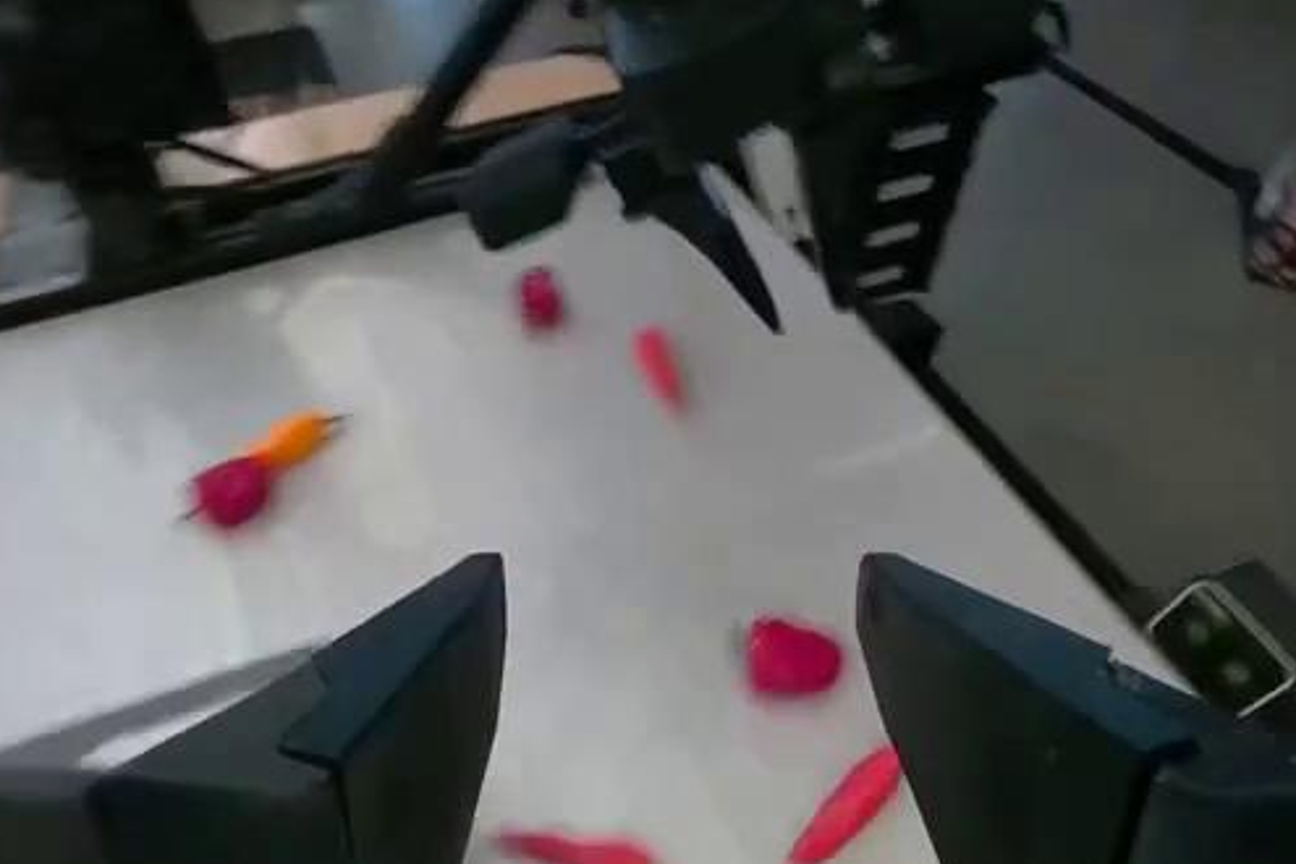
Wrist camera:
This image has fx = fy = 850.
- distance camera the red berry at (234, 485)
Give it in cm. Round it. Answer in a sentence.
- The red berry at (234, 485) sits about 38 centimeters away.
- Measure the straight-line distance from the red berry at (234, 485) to the red pepper at (608, 860). Give it in cm. Round it. Tell me briefly.
- About 23 centimeters apart.
- Can you estimate how wide the red berry at (234, 485) actually is (cm)? Round it. Tell me briefly.
- About 3 centimeters.
